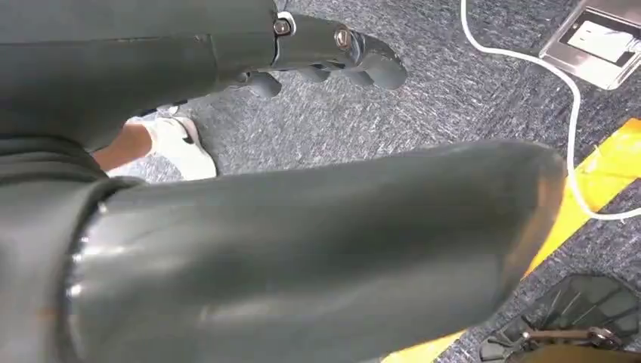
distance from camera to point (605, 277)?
42.4 cm
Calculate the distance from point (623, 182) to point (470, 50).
30.8 cm
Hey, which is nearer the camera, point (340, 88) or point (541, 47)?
point (541, 47)
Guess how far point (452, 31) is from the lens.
60.0 cm
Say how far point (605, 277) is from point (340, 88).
57.4 cm
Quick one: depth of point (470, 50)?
57.6 cm
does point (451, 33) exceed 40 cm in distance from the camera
yes
